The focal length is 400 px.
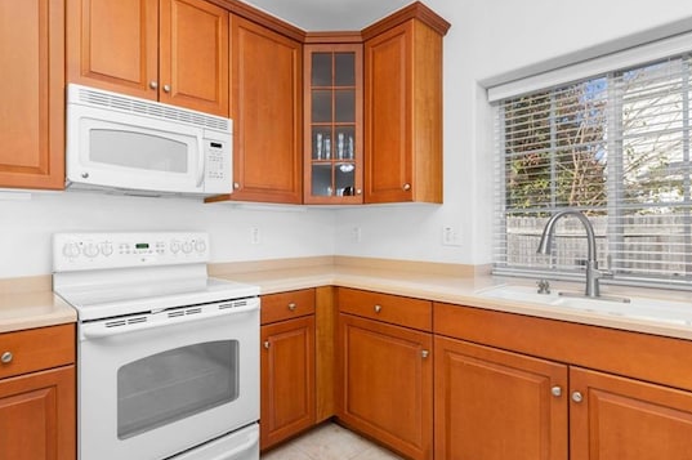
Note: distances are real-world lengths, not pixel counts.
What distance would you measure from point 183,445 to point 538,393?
4.50 feet

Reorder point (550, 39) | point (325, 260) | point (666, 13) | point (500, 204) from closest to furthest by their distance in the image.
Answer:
point (666, 13) → point (550, 39) → point (500, 204) → point (325, 260)

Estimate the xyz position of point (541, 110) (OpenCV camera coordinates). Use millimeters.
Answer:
(1025, -631, 2187)

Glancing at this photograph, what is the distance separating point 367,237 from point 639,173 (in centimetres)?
148

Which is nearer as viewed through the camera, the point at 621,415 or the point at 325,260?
the point at 621,415

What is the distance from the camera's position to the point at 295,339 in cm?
203

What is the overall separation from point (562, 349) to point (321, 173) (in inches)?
61.1

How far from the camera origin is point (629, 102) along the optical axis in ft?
6.28

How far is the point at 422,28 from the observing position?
2195mm

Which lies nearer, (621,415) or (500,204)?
(621,415)

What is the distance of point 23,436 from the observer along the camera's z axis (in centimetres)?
120

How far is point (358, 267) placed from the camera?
278 cm

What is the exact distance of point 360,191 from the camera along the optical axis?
2397mm

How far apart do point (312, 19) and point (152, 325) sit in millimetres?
2120

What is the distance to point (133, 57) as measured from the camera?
1705 mm

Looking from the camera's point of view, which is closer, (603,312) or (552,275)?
(603,312)

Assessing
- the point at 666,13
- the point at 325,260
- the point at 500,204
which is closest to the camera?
the point at 666,13

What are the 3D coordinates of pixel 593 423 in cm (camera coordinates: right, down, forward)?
(81, 64, 138)

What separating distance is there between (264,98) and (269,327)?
4.10ft

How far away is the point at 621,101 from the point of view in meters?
1.93

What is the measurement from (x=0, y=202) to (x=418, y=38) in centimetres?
214

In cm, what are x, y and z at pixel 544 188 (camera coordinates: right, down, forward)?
(104, -22, 218)

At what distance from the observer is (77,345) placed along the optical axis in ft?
4.29
